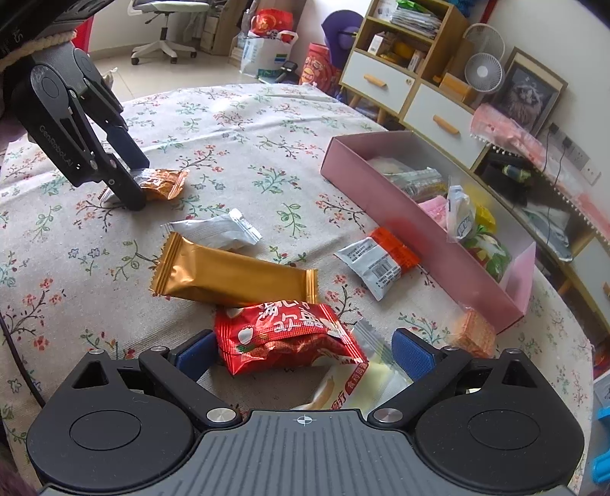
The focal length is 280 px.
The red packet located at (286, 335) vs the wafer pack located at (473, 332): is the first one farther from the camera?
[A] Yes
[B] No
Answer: B
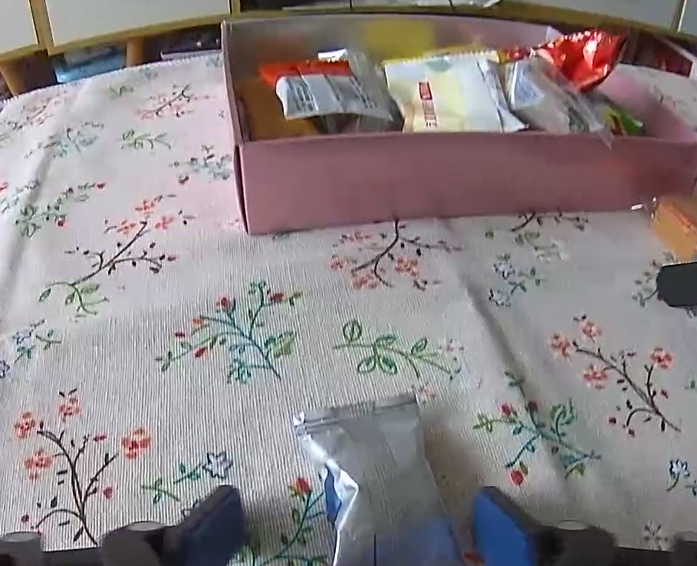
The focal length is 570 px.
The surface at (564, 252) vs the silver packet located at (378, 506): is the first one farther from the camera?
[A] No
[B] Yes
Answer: B
